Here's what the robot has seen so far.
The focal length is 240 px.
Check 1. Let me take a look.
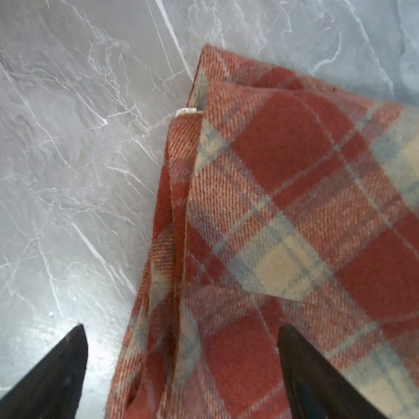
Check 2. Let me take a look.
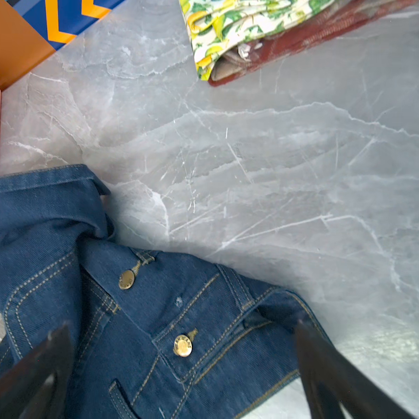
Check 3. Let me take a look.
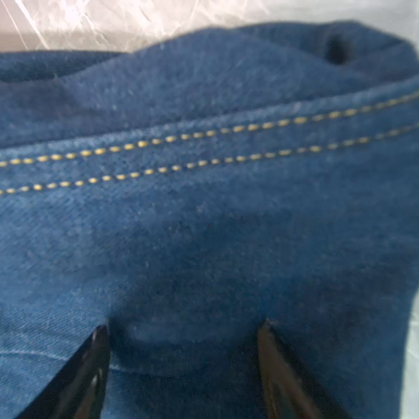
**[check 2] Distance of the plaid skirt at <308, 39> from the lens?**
23.9 cm.

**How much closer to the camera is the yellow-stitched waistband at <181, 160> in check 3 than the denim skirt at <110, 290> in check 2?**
16.3 cm.

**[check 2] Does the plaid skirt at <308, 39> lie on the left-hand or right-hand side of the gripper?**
Right.

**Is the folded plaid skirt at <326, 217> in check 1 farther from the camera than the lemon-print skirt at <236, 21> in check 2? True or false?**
False.

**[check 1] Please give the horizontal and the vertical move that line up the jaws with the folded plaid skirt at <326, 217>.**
Right: 7.9 cm, up: 2.4 cm.

